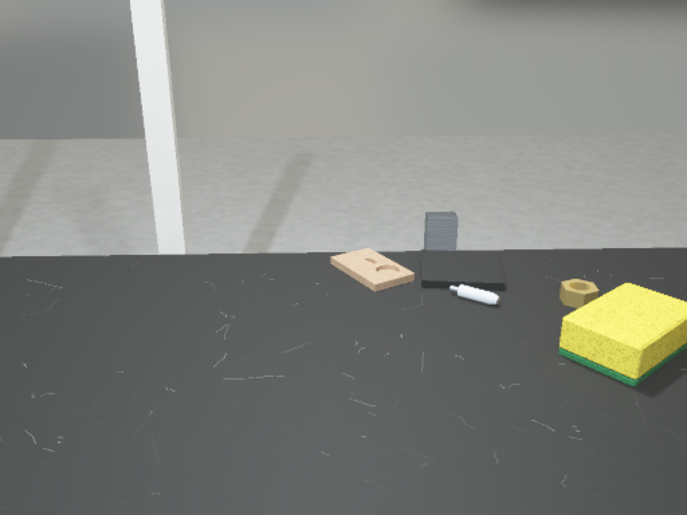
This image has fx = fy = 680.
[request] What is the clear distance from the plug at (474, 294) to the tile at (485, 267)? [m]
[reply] 0.009
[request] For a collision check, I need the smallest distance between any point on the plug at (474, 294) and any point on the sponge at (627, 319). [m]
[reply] 0.090
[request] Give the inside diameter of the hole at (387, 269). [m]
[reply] 0.026
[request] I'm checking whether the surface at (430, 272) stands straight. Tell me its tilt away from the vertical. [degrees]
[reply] 90
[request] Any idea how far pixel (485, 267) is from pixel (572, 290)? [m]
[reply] 0.104
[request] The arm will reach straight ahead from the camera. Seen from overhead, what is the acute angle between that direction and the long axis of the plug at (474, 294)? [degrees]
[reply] 56
